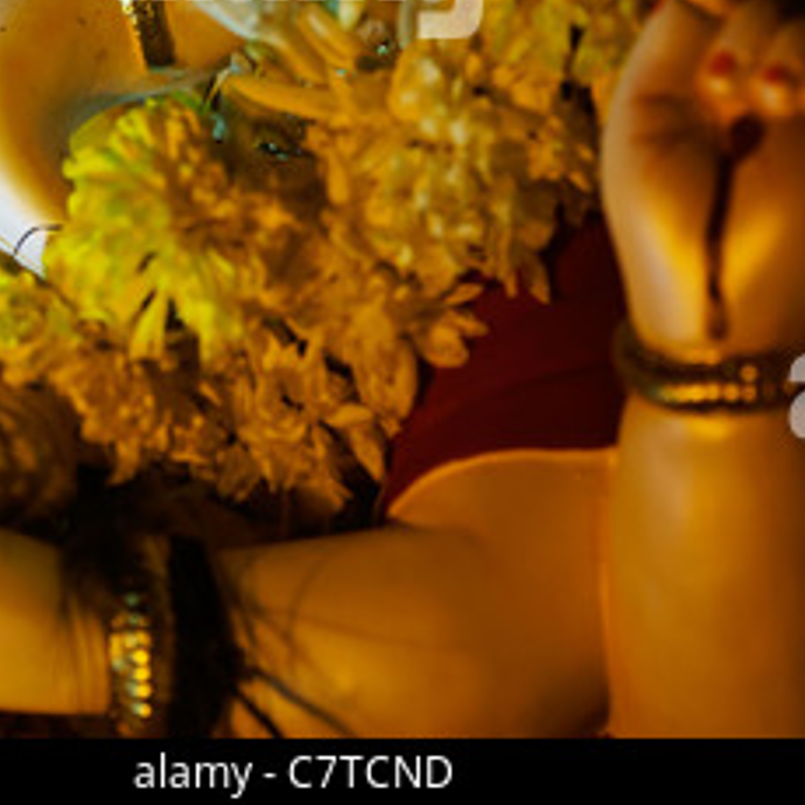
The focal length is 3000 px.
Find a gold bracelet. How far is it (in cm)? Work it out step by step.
Location: (145, 645)
Edges: (138, 736), (148, 540)
Span in pixels = √((148 − 138)² + (736 − 540)²) = 196 px
Physical span ≈ 3.2 cm
Depth = focal length × physical span / span in pixels = 3000 × 3.2 / 196 = 49.0 cm
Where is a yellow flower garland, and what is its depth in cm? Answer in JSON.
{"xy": [383, 134], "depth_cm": 52.7}
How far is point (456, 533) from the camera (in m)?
0.502
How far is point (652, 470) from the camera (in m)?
0.478
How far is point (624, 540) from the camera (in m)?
0.486
